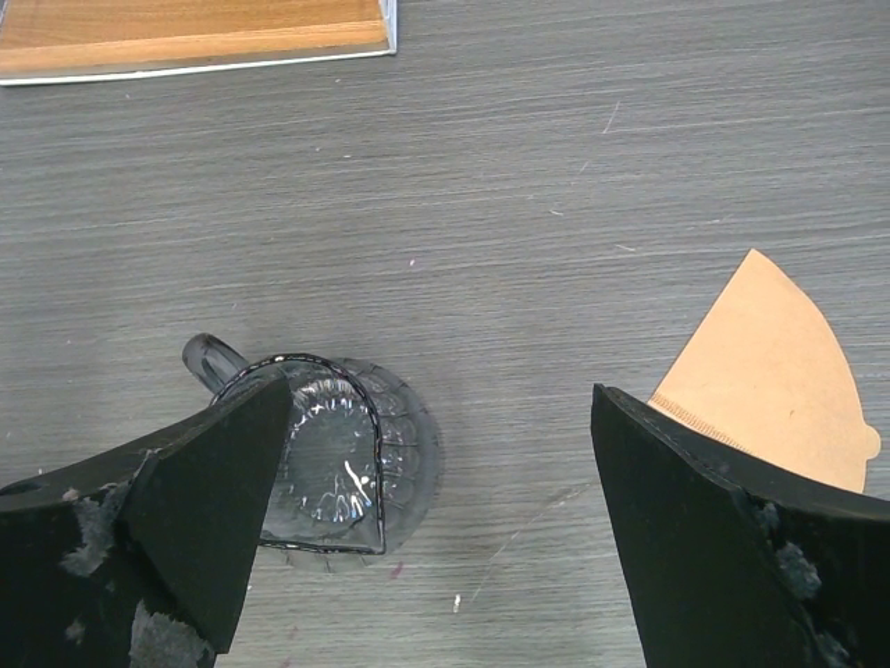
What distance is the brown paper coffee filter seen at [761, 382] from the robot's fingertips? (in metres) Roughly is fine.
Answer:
0.24
